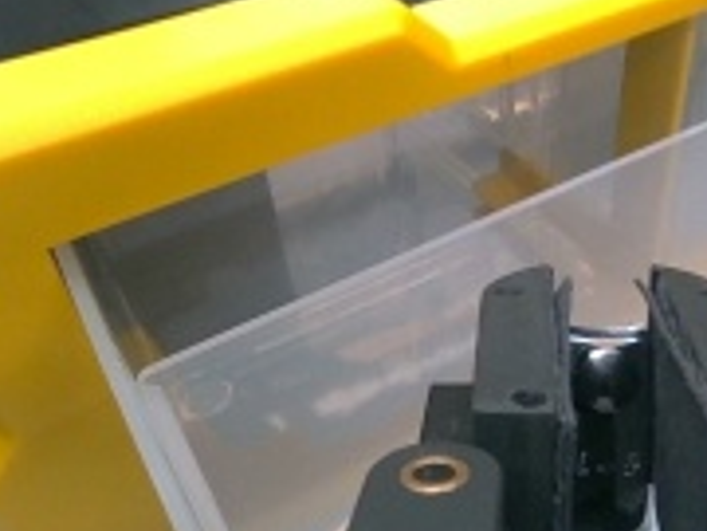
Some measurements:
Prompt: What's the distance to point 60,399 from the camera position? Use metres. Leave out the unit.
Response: 0.128

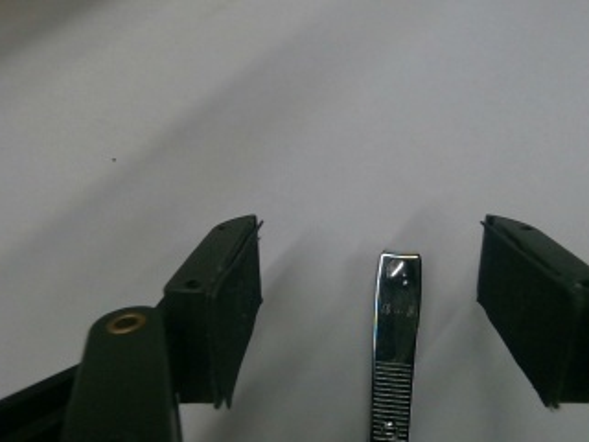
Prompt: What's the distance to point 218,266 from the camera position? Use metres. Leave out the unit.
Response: 0.076

